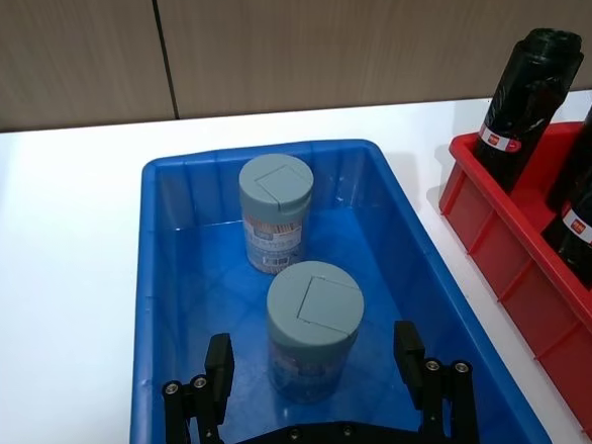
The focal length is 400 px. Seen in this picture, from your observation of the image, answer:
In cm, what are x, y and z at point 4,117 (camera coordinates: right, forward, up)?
(-29.3, 39.5, 10.5)

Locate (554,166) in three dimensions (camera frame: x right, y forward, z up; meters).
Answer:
(0.240, 0.365, 0.052)

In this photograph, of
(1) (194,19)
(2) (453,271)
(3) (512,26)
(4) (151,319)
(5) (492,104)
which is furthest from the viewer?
(3) (512,26)

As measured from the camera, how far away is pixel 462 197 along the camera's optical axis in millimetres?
328

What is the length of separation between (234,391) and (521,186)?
12.45 inches

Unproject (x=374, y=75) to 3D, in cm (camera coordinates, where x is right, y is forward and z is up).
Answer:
(9.1, 45.7, 17.0)

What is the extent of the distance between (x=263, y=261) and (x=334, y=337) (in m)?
0.114

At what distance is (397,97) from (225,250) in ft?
1.010

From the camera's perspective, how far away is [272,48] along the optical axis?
40.6 cm

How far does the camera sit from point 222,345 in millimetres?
171

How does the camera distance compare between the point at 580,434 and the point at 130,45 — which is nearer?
the point at 580,434

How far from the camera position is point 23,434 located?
0.734 feet

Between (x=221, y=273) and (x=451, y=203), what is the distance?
201 mm

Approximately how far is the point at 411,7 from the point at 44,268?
418mm

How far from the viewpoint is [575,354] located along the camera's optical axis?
23.7 centimetres

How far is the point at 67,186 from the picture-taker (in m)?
0.357

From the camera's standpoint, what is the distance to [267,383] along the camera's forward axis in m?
0.247

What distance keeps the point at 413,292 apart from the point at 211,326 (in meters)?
0.134

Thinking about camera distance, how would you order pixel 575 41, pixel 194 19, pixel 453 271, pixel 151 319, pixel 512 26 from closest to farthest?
pixel 151 319
pixel 575 41
pixel 453 271
pixel 194 19
pixel 512 26

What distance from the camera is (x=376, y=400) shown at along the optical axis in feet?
0.802

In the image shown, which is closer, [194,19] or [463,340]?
[463,340]

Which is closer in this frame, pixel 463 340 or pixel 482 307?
pixel 463 340

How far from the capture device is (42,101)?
0.392 meters
